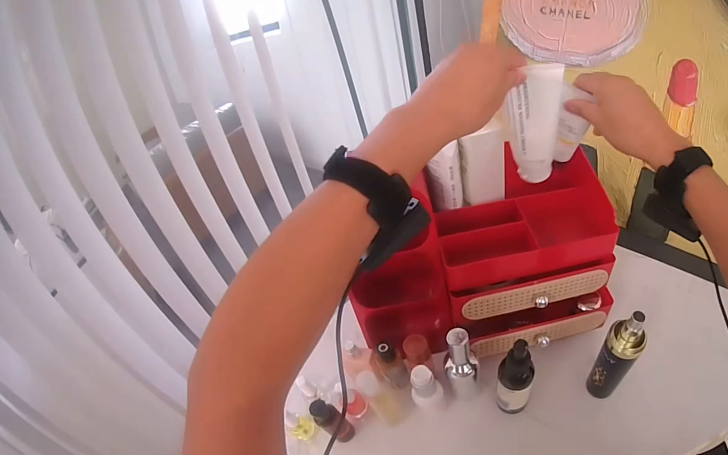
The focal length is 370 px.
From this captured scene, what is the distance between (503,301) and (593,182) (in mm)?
195

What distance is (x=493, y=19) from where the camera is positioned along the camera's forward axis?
0.856 meters

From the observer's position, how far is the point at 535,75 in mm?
318

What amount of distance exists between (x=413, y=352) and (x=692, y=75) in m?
0.830

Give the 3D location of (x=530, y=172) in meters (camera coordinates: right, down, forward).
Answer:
(0.201, -0.071, 0.420)

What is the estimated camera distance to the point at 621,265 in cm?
51.5

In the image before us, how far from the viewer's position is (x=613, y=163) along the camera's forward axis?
28.32 inches

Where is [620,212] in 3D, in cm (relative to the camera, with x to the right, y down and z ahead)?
(60.3, -4.8, 73.7)

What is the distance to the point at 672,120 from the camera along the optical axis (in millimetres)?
592

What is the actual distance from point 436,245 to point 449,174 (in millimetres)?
87

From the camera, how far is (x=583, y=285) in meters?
0.406

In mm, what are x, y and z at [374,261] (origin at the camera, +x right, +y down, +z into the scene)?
(8, 27, 297)

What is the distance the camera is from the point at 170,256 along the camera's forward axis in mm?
747

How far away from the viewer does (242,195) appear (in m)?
0.753

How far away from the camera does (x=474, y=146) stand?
1.385 feet
